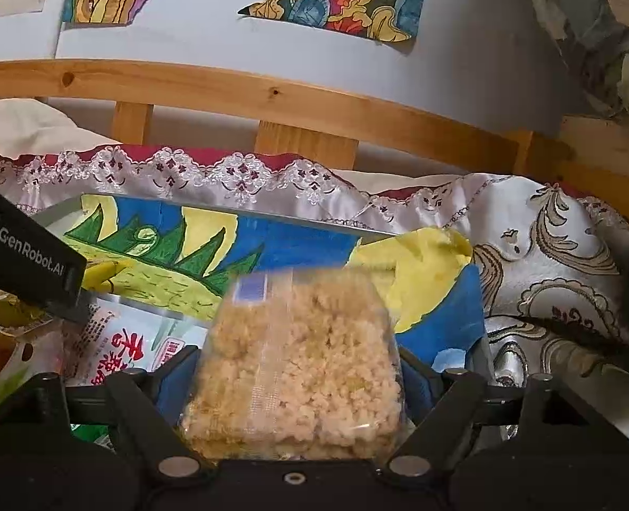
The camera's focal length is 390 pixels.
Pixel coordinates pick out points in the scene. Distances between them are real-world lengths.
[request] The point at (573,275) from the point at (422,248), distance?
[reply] 11 cm
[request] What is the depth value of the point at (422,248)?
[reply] 28 cm
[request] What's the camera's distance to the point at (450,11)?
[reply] 45 cm
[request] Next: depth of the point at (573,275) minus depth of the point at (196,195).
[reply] -15 cm
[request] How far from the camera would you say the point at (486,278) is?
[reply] 24 cm
